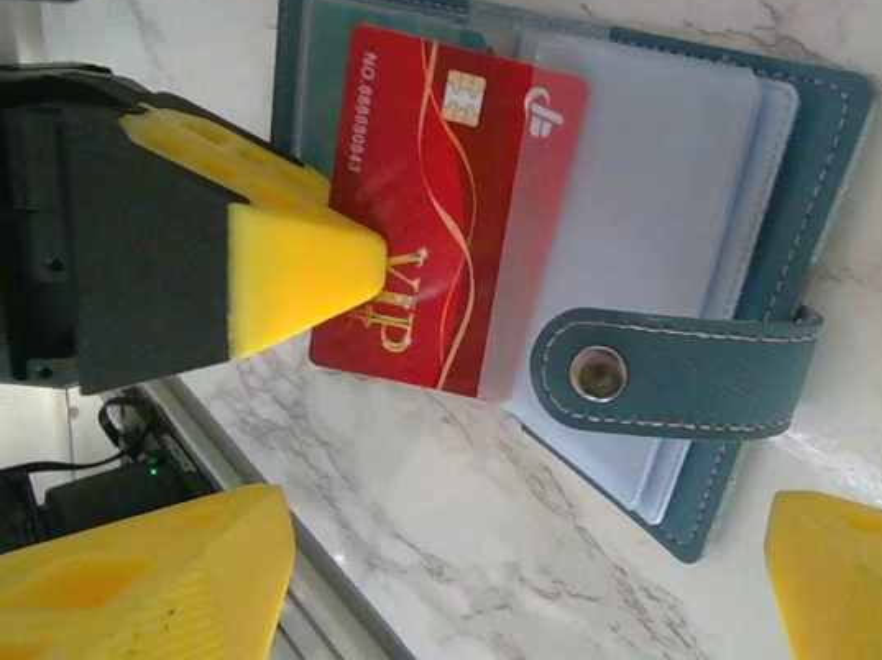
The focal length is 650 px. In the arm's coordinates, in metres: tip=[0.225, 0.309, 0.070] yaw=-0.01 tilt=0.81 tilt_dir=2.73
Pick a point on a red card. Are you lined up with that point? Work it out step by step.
Red card: pixel (452, 233)
Where the gripper would land if lowered straight down: (716, 422)
Error right in the picture ≈ -0.057 m
Error up in the picture ≈ 0.035 m
Picture right, in the arm's axes = (cos(yaw), sin(yaw)) = (cos(-0.01), sin(-0.01)) = (1.000, -0.010)
Picture up, in the arm's axes = (-sin(yaw), cos(yaw)) = (0.010, 1.000)
Move = error right · picture right + error up · picture up = -0.057 · (1.000, -0.010) + 0.035 · (0.010, 1.000) = (-0.057, 0.036) m
Target = tip + move = (0.225, 0.309) + (-0.057, 0.036) = (0.168, 0.345) m
Distance to move = √((-0.057)² + 0.036²) = 0.067 m
Lined up (within 0.02 m)? 0.067 ≥ 0.02, so no
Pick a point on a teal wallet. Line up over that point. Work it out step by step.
Teal wallet: pixel (689, 373)
Where the gripper would land if lowered straight down: (716, 422)
Error right in the picture ≈ 0.005 m, after correcting for the viewing angle (in raw pixels, the point is left of the landing spot)
Error up in the picture ≈ 0.016 m
Picture right, in the arm's axes = (cos(yaw), sin(yaw)) = (cos(-0.01), sin(-0.01)) = (1.000, -0.010)
Picture up, in the arm's axes = (-sin(yaw), cos(yaw)) = (0.010, 1.000)
Move = error right · picture right + error up · picture up = 0.005 · (1.000, -0.010) + 0.016 · (0.010, 1.000) = (0.005, 0.016) m
Target = tip + move = (0.225, 0.309) + (0.005, 0.016) = (0.230, 0.325) m
Distance to move = √(0.005² + 0.016²) = 0.017 m
Lined up before the move (within 0.02 m)? 0.017 < 0.02, so yes
